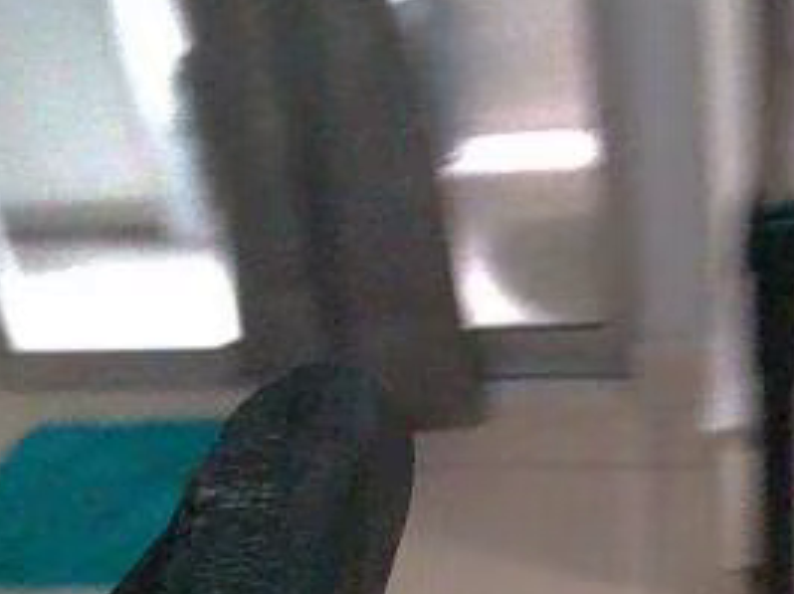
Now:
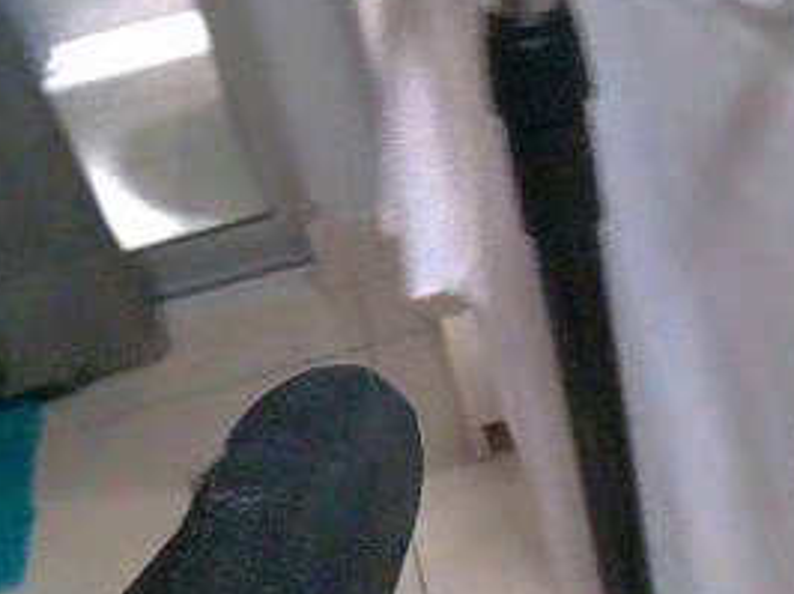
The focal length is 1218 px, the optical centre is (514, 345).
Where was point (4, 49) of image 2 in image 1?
[413, 131]
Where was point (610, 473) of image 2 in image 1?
out of view
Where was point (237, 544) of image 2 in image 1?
on the gripper
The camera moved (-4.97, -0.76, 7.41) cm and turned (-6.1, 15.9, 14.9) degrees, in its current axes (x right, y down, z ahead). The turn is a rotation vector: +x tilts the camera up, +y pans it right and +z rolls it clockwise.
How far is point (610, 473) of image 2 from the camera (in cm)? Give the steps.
In image 1: out of view, so can't triangulate
Depth by eye ≈ 46.7 cm
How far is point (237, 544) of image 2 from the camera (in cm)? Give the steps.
In image 1: it moves with the camera, so can't triangulate
Depth by eye ≈ 7.1 cm
